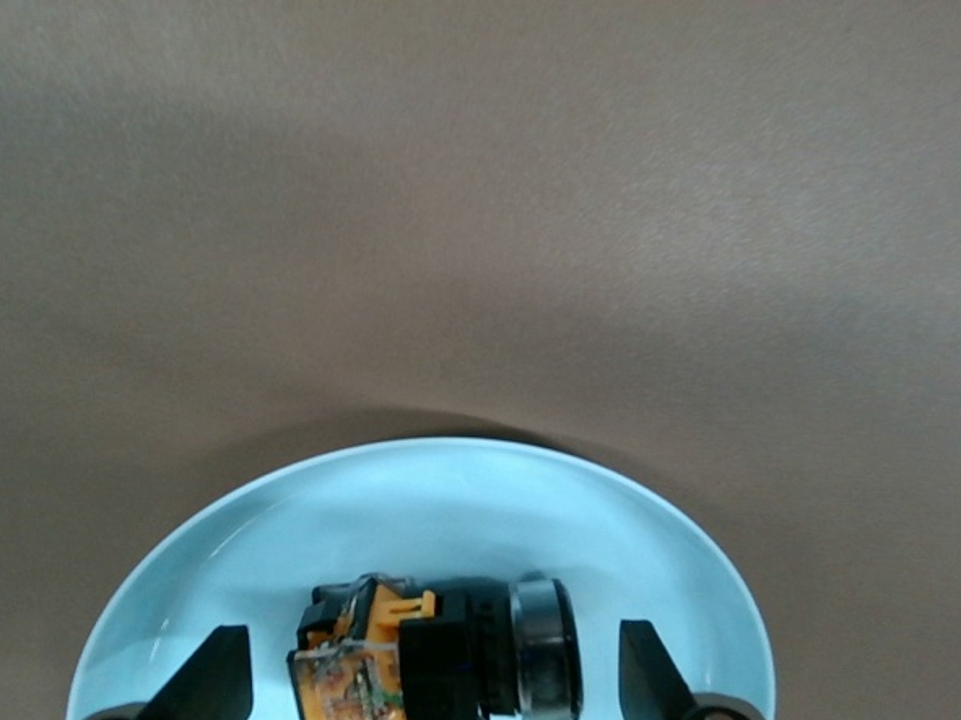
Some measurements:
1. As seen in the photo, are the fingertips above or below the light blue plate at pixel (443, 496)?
The fingertips appear below the light blue plate at pixel (443, 496) in the photo.
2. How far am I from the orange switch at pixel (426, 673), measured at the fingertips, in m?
0.021 meters in a straight line.
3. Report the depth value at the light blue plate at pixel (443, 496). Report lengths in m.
I'd estimate 0.161 meters.
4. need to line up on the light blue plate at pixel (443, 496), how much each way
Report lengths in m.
The move is 0.001 meters to the right and 0.037 meters up.
